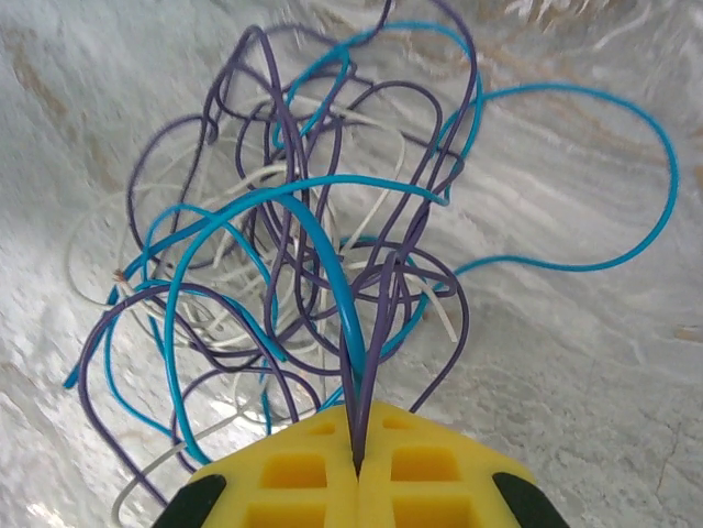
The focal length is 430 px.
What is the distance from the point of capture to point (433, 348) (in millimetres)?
142

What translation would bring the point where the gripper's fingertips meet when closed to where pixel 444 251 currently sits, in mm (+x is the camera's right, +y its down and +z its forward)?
(30, -40, 51)

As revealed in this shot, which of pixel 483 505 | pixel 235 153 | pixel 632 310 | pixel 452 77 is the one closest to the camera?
pixel 483 505

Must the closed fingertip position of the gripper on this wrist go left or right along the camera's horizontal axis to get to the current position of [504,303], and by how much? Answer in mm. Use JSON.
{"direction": "right", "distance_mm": 48}

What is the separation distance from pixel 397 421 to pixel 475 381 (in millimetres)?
63

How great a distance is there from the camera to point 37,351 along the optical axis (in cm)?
18.6

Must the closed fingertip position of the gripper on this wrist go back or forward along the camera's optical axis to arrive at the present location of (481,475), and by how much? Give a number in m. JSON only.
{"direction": "back", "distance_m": 0.031}

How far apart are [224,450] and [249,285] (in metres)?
0.062

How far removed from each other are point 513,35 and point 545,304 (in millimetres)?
92

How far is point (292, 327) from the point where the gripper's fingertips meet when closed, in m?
0.059

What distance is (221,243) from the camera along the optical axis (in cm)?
15.4

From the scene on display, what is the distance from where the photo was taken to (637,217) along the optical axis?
0.427 ft

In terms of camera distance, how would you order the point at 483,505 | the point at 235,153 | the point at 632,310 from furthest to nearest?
1. the point at 235,153
2. the point at 632,310
3. the point at 483,505

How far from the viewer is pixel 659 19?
0.442 feet

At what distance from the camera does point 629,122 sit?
13.4cm

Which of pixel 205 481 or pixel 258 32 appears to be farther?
pixel 258 32

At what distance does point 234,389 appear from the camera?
6.21 inches

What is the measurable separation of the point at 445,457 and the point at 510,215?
9.2 cm

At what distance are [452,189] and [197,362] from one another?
0.375ft

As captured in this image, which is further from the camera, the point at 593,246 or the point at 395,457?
the point at 593,246

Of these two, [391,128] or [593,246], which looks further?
[391,128]

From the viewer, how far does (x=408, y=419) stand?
8.3 centimetres

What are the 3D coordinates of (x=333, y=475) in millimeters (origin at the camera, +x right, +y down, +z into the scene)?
(-3, 32, 64)

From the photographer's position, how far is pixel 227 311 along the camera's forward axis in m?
0.154

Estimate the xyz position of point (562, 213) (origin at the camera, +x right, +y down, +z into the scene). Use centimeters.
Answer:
(6.7, -1.6, 13.6)

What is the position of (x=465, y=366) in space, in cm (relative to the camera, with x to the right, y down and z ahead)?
(3.6, 3.3, 13.8)

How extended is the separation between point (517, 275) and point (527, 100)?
59 mm
